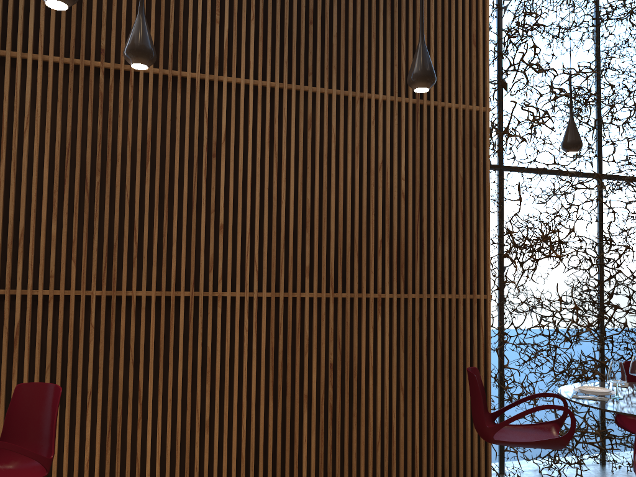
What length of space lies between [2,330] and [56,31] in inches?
97.9

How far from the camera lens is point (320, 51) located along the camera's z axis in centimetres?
523

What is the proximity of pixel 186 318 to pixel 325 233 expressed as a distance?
145cm

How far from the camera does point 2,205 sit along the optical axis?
4.36 m

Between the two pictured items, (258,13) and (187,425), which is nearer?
(187,425)

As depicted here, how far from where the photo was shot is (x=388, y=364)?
519cm

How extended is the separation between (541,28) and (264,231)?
4244 mm

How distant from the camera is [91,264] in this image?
456 centimetres

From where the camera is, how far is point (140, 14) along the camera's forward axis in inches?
132

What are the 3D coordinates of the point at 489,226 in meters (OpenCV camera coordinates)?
(1.74, -0.27, 5.57)

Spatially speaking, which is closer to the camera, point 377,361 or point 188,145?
point 188,145

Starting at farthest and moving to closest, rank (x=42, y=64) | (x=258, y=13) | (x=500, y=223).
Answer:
(x=500, y=223), (x=258, y=13), (x=42, y=64)

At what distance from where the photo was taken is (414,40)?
5513mm

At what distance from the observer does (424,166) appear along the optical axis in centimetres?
541

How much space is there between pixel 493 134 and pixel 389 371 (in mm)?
2943

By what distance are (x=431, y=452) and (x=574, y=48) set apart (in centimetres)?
496

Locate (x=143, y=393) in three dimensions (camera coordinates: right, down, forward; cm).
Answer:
(-146, 118, 462)

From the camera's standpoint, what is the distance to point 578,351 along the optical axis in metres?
6.35

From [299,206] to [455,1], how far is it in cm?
276

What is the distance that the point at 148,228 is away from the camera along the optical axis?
470 cm

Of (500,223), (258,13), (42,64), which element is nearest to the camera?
(42,64)

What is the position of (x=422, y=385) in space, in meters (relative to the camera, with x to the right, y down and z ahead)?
(1.01, 1.27, 5.30)

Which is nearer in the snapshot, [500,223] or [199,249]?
[199,249]
